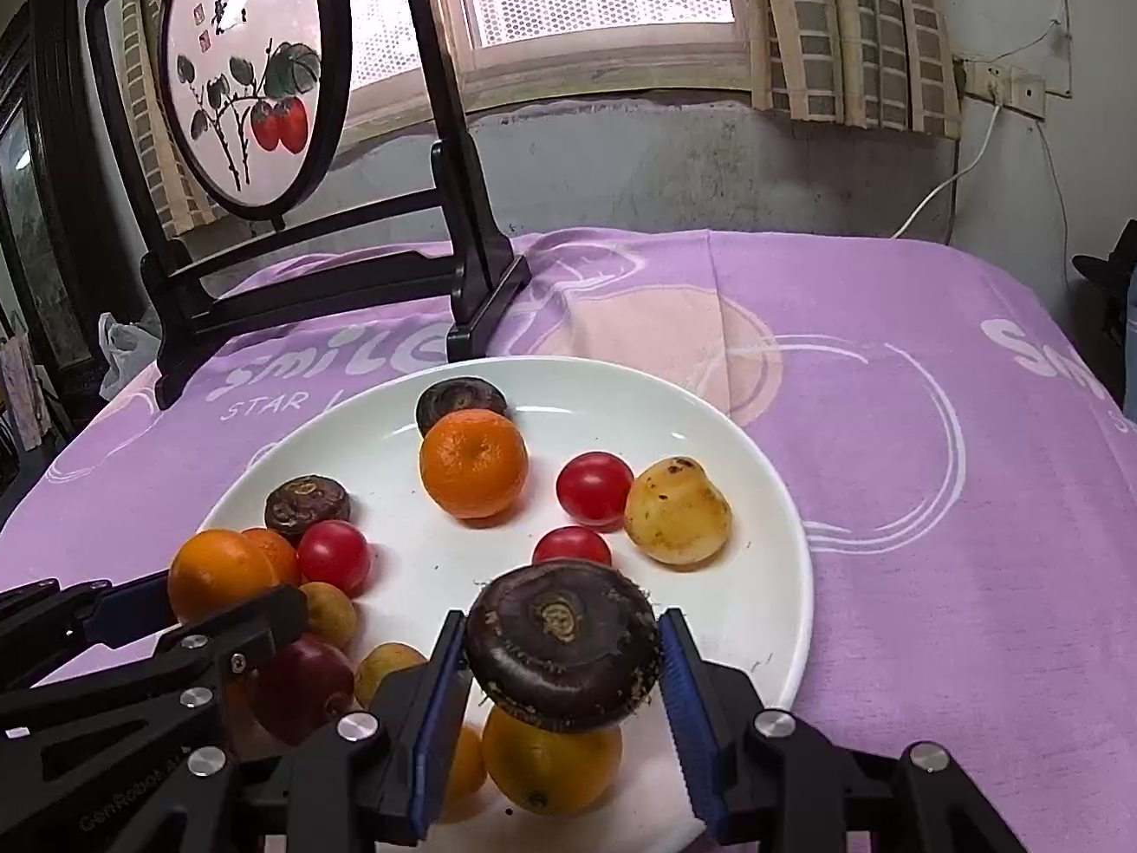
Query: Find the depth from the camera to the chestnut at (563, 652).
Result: 10.3 centimeters
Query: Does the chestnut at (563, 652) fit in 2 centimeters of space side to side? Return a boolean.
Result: False
